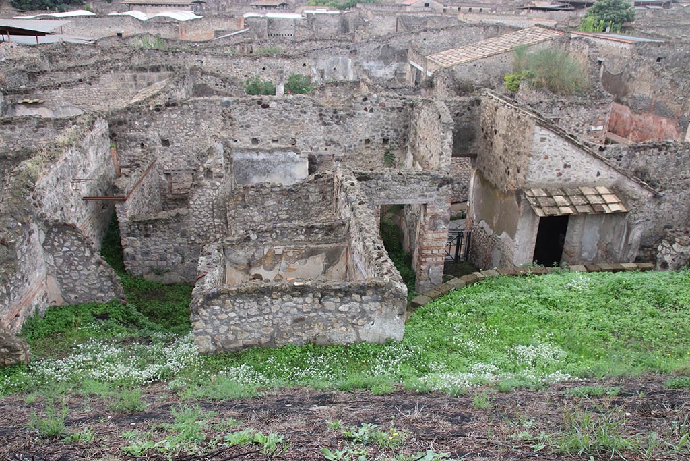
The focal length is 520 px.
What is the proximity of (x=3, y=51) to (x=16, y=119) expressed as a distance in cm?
1286

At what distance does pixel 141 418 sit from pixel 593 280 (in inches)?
315

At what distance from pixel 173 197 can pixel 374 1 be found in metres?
38.5

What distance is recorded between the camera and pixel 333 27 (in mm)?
36250

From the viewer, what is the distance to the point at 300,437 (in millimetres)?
4496

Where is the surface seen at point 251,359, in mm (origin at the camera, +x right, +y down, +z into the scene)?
(-1178, 1624, 6539)

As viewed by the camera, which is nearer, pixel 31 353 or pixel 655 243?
pixel 31 353

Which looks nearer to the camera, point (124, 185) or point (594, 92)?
point (124, 185)

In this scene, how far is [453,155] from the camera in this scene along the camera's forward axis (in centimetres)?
1334

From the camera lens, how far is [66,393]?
19.2 ft

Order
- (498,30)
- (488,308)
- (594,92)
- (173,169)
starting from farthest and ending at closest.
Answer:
1. (498,30)
2. (594,92)
3. (173,169)
4. (488,308)

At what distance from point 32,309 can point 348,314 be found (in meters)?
5.01

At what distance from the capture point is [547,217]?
1272 cm

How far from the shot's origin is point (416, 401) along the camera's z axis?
5359 mm

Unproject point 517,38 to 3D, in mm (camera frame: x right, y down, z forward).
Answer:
(6467, -7160, 19391)

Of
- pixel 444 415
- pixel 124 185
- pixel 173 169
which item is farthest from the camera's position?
pixel 173 169

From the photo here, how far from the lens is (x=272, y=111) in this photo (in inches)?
522

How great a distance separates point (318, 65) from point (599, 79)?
1194cm

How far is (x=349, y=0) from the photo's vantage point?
45.6 meters

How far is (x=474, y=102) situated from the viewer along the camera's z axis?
13.1 meters

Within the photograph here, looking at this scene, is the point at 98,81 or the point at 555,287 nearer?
the point at 555,287

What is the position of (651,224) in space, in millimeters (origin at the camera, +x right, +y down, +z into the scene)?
(6746, -133, 11391)

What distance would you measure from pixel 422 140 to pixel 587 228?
4284 mm
